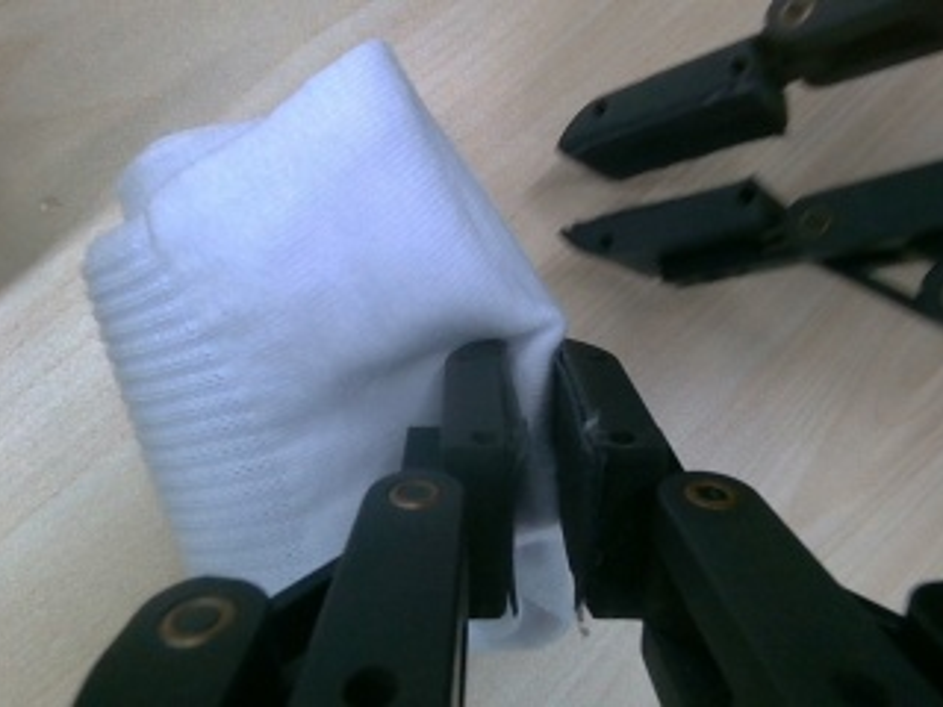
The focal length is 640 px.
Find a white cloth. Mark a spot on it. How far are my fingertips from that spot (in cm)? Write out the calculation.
Where the fingertips would meet: pixel (520, 396), depth ≈ 11.4 cm
White cloth: pixel (310, 257), depth ≈ 8.9 cm
Ahead = object depth - fingertip depth = 8.9 - 11.4 = -2.5 cm
Right of the fingertips ≈ -3.1 cm
Down from the fingertips ≈ -2.1 cm
Straight-line distance = √(ahead² + right² + down²) = √((-2.5)² + (-3.1)² + (-2.1)²) = 4.5 cm
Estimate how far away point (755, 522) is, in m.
0.064
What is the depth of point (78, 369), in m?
0.121
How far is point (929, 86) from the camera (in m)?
0.183
